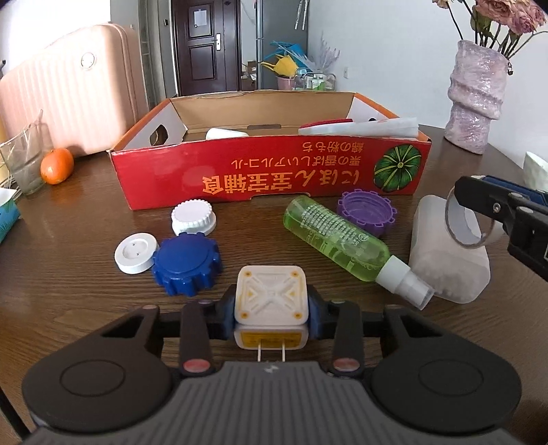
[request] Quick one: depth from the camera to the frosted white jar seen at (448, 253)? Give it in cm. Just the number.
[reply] 14.9
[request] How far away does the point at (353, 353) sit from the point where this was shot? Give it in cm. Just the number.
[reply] 6.4
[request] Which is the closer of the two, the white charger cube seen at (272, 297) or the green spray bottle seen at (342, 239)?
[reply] white charger cube
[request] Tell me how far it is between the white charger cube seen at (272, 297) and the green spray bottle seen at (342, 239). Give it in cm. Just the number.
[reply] 7.8
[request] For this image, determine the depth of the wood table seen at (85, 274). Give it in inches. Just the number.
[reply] 7.0
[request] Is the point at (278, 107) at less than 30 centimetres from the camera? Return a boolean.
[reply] false
